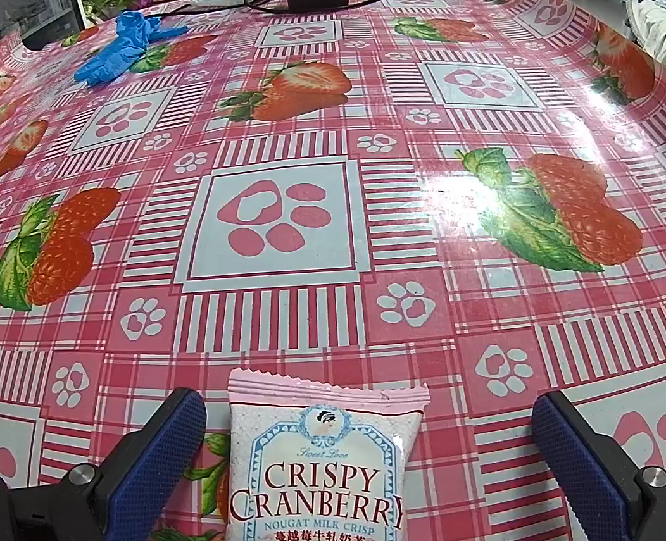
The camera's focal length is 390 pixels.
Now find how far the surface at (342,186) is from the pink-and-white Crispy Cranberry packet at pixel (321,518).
Roughly 0.128 m.
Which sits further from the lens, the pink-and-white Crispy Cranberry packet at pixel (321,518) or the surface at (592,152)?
The surface at (592,152).
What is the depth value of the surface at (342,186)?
Roughly 0.165 m.
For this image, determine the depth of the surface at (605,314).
Roughly 0.118 m.
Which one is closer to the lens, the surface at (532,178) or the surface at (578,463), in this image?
The surface at (578,463).
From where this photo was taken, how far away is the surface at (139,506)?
Roughly 0.067 m.
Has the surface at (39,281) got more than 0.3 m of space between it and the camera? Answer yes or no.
No.
